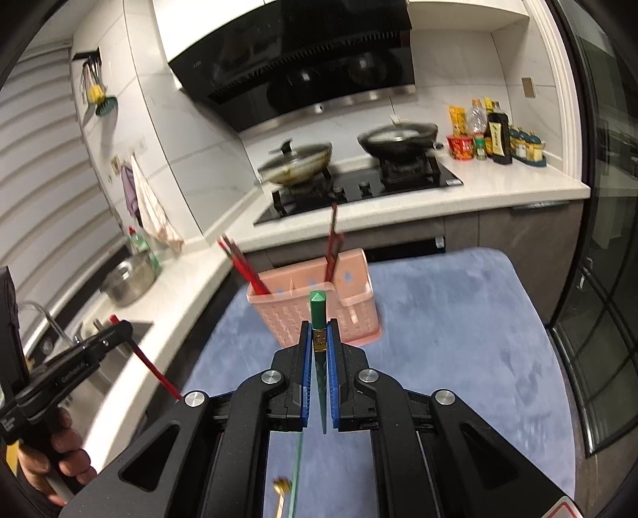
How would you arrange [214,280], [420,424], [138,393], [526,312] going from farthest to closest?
[214,280]
[138,393]
[526,312]
[420,424]

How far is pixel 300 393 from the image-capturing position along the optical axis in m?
0.073

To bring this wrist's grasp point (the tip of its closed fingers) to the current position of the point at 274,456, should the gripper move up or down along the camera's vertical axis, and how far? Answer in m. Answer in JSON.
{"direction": "down", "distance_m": 0.243}

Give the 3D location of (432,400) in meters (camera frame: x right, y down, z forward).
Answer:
(0.035, 0.041, 0.063)

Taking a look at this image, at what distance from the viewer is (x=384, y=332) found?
0.418 metres

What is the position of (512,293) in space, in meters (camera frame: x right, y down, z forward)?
(0.367, 0.049, 0.369)

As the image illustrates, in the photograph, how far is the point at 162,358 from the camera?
459mm

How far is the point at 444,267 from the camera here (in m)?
0.492

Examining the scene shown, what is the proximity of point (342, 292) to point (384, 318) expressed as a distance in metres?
0.100

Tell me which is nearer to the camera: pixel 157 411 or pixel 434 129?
pixel 157 411

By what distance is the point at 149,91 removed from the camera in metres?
0.552

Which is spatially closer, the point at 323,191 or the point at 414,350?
the point at 414,350

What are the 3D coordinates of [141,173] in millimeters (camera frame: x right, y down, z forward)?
(-683, -362, 710)

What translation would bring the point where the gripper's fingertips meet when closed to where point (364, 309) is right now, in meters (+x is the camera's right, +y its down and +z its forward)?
(0.065, 0.026, 0.241)

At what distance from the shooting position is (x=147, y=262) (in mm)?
762

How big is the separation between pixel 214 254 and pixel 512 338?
866 mm

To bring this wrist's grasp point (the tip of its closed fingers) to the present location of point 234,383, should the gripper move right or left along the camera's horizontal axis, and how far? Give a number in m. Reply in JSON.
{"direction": "left", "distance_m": 0.167}

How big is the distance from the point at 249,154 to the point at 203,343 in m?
1.026

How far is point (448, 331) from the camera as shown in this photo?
0.369 meters

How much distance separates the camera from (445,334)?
368mm

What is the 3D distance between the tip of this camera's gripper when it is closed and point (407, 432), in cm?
8.1

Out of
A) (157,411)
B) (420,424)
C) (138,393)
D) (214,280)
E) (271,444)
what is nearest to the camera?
(420,424)

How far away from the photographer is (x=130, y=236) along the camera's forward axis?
2.815 feet

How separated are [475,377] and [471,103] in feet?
4.020

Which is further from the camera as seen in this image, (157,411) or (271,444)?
(157,411)

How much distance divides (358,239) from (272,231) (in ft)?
0.921

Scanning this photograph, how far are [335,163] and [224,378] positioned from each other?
108.6cm
